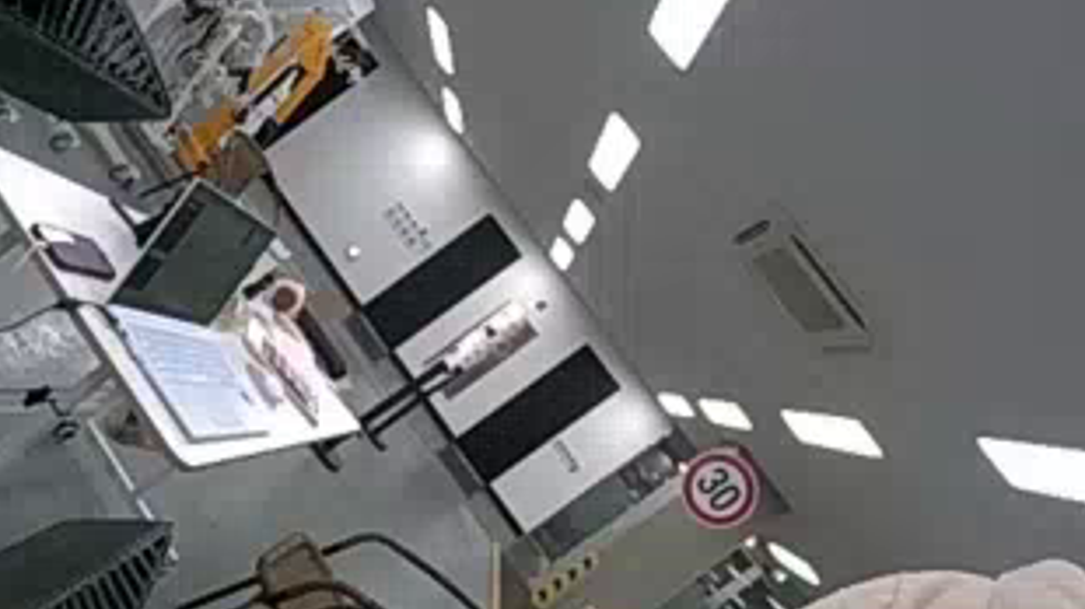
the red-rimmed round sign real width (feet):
1.5
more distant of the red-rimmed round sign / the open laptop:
red-rimmed round sign
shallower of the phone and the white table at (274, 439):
phone
